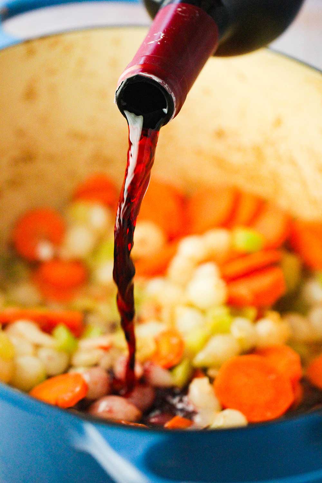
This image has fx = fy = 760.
checking depth order, the stream of red wine near (126,227) or the red foil capsule near (175,50) nearer the camera? Reply in plain English. Answer: The red foil capsule.
Measure the width of the red foil capsule near (175,50) from the image. Reply in plain English. Answer: 2.7 centimeters or so.
What would you say the width of the green celery piece near (247,240) is? Reply in plain English. Answer: Around 1.6 centimeters, I'd say.
